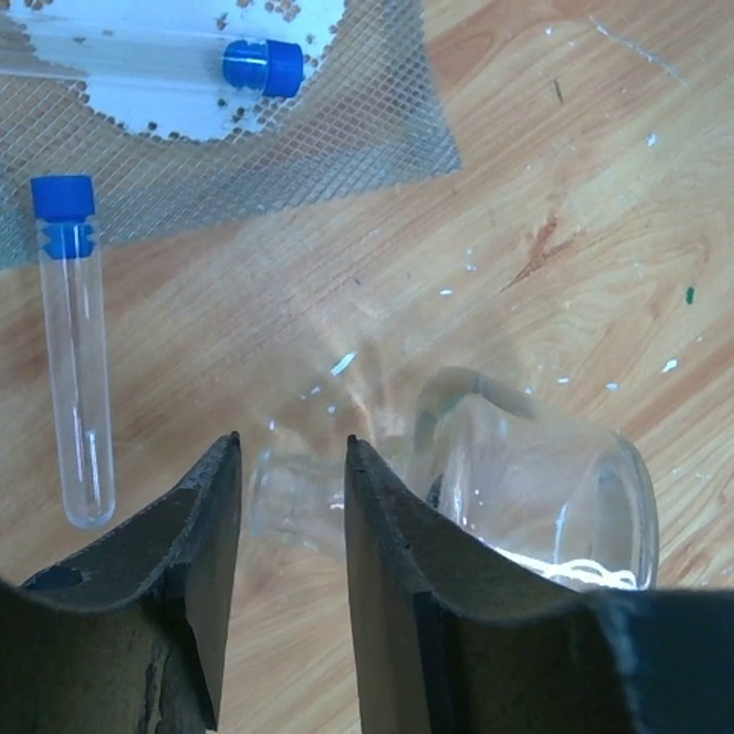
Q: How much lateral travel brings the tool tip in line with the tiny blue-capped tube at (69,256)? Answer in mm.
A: 49 mm to the left.
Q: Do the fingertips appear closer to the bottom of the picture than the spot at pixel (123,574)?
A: No.
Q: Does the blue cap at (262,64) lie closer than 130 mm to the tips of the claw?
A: Yes.
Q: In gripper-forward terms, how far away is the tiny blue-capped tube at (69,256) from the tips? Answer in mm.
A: 30 mm.
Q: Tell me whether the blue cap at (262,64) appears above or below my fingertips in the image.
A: Above.
